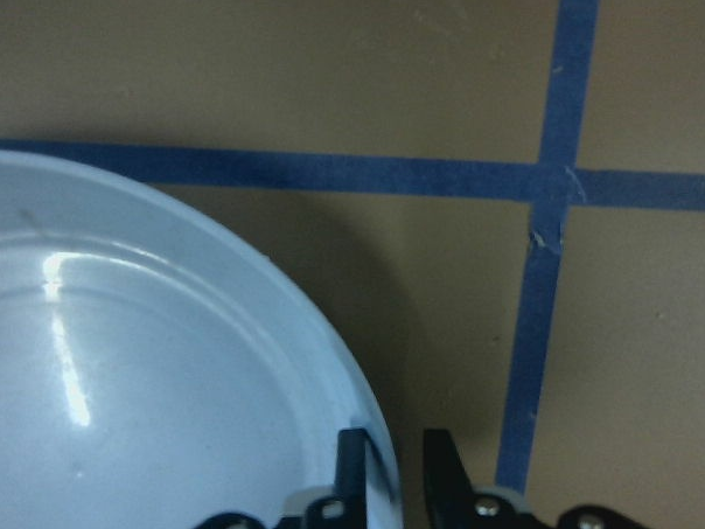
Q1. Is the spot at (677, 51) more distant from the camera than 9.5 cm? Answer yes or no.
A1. yes

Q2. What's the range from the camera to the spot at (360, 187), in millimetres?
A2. 147 mm

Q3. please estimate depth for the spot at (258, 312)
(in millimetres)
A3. 151 mm

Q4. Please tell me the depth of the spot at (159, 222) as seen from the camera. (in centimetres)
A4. 14.2 cm

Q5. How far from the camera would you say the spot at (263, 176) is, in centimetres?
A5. 14.7 cm

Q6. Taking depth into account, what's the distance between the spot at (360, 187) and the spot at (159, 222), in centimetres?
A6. 5.4 cm

